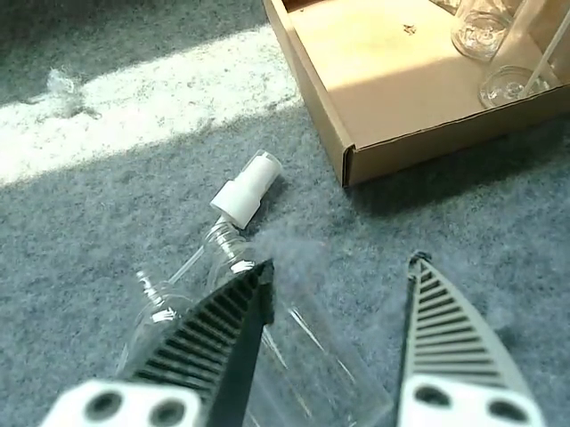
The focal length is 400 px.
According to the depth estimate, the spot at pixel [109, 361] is 20.4 cm from the camera.
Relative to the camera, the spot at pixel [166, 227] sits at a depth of 22.8 cm.
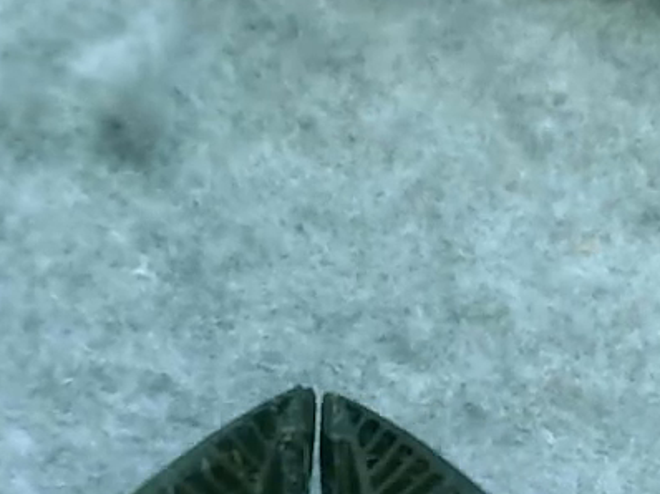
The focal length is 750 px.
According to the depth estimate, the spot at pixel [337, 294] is 13.8 cm from the camera.
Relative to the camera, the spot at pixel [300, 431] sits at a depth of 11.4 cm.
